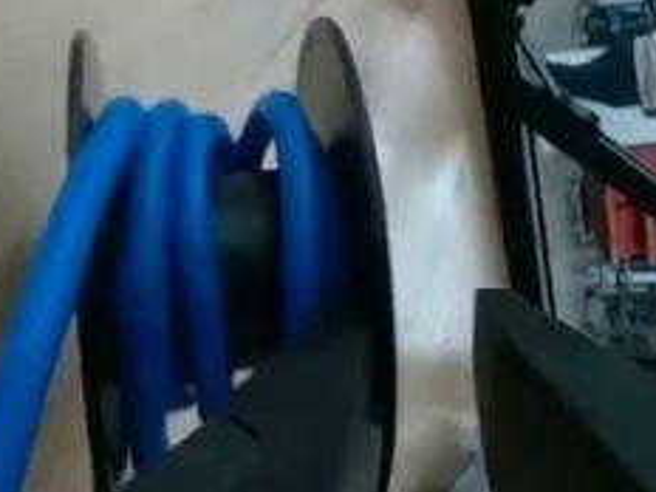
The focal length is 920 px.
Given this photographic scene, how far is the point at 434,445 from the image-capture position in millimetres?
348

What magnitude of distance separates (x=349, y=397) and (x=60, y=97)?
3.32 inches

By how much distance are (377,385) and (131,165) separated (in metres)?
0.037

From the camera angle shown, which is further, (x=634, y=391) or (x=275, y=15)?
(x=275, y=15)

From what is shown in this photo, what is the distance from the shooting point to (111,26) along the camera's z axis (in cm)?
15.3

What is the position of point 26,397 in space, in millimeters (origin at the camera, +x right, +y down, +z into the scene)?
(-27, 14, 84)

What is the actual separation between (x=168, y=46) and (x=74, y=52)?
0.099 feet

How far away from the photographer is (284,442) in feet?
0.226

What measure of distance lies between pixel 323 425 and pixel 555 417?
0.062 feet

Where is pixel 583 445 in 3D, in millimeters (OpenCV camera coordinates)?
(19, 15, 70)

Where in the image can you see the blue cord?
(137, 221)

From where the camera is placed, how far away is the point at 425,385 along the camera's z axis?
342 mm

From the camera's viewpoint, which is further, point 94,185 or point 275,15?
point 275,15

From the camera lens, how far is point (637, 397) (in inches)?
3.00

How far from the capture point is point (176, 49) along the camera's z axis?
17.2 centimetres

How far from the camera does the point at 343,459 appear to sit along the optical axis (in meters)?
0.071

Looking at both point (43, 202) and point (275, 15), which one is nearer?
point (43, 202)

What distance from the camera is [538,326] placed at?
0.302 feet
